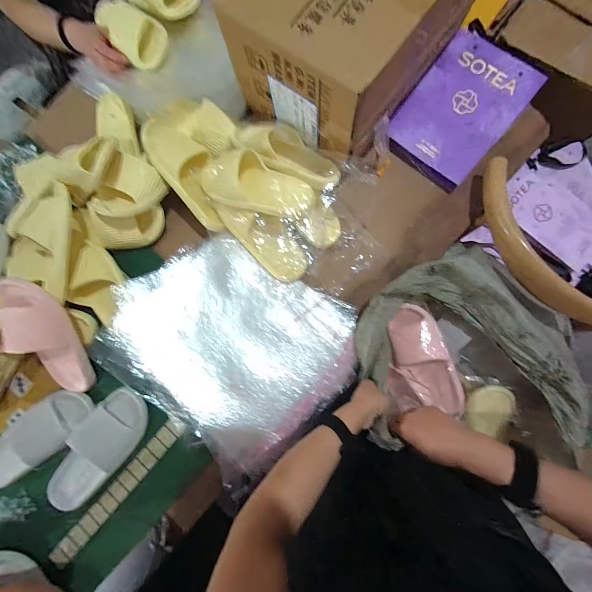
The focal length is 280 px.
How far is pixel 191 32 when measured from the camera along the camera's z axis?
60.4cm

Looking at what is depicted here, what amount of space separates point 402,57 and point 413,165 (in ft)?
0.71

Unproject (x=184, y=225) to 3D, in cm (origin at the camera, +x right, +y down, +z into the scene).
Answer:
(-25.4, -16.0, 62.7)

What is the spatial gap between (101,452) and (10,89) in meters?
1.00

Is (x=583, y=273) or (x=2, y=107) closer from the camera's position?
(x=583, y=273)

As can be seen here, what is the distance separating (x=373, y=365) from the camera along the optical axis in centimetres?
55.6

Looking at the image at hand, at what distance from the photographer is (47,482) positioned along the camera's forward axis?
0.56 metres

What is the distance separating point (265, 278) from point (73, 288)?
1.244 ft

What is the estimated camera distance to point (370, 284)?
0.60 meters

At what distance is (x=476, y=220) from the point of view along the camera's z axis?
60.1cm

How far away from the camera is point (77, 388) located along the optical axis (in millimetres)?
581

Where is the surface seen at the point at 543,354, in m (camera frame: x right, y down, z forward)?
(0.458, 0.108, 0.510)

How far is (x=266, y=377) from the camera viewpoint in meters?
0.56

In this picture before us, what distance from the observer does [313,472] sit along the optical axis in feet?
1.15

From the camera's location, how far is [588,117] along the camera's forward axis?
0.81 meters

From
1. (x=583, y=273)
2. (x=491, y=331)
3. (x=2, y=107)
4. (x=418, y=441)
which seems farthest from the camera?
(x=2, y=107)

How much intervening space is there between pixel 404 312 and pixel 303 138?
0.43 metres

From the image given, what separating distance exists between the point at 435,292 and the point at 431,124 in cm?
35.5

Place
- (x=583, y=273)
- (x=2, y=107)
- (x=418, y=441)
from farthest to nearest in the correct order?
(x=2, y=107) > (x=583, y=273) > (x=418, y=441)

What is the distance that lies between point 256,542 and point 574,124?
50.92 inches

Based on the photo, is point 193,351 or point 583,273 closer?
point 193,351

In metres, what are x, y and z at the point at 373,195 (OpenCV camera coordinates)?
(0.171, -0.221, 0.605)

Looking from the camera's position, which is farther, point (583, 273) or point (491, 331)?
point (583, 273)
